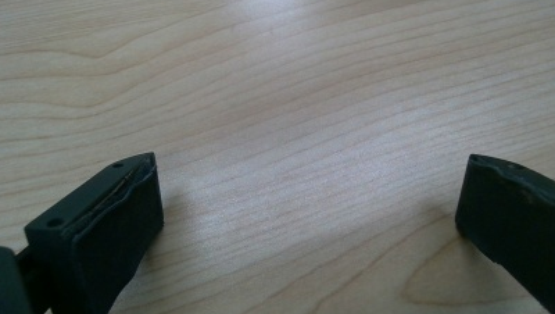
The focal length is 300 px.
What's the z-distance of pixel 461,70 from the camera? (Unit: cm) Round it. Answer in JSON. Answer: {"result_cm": 12}
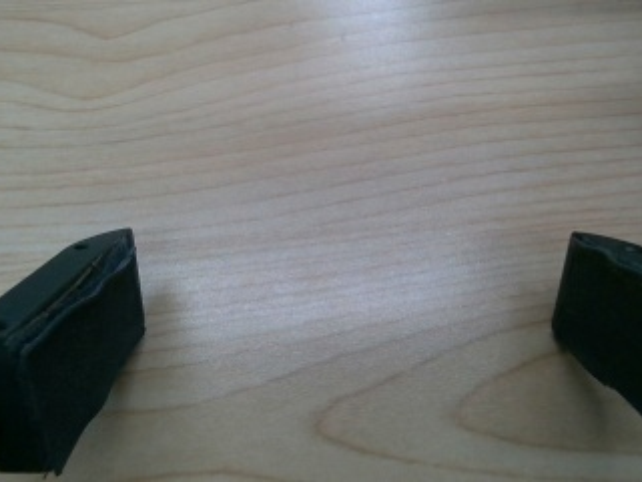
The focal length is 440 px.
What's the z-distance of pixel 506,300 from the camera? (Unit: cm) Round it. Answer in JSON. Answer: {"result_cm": 10}
